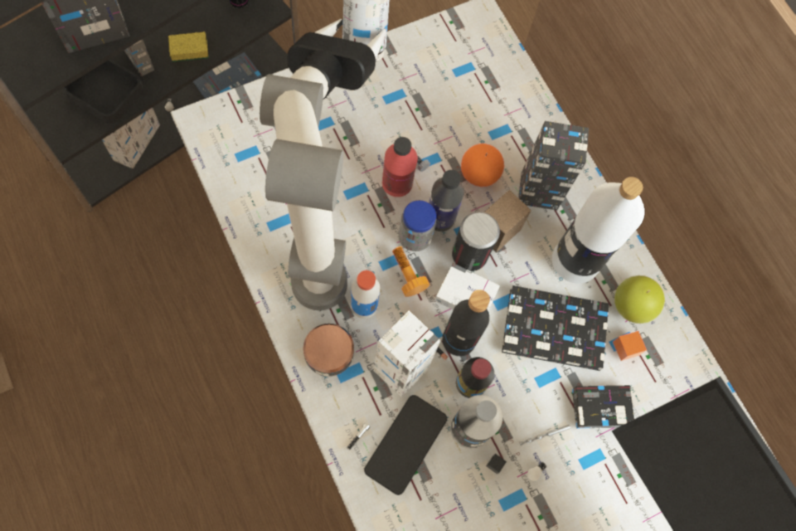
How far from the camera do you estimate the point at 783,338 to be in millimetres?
1488

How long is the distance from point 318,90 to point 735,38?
0.664 m

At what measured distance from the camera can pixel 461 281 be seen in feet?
4.674

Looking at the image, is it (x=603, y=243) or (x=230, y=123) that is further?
(x=230, y=123)

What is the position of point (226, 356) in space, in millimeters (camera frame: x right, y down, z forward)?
(-471, 250, 2252)

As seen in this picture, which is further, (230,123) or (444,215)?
(230,123)

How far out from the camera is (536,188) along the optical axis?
1.446 m

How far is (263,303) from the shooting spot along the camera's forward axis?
55.89 inches

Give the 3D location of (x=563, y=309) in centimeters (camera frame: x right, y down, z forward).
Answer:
(28.8, 7.6, 142.7)

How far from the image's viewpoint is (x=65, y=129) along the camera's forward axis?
2142 millimetres

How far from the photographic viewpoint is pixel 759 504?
0.942 m

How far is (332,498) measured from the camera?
2.141 meters

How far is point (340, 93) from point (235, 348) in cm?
95.0

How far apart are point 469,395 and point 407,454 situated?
141mm

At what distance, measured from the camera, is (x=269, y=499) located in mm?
2131

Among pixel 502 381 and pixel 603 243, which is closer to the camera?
pixel 603 243

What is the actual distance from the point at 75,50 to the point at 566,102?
3.769ft

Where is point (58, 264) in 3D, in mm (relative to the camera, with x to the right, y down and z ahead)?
(-959, -4, 2312)

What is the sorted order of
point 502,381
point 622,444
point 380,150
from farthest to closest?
point 380,150
point 502,381
point 622,444

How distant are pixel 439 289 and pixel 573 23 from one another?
0.696 m

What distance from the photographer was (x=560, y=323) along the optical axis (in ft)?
4.651

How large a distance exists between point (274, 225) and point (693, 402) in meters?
0.793

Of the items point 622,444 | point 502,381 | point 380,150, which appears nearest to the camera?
point 622,444
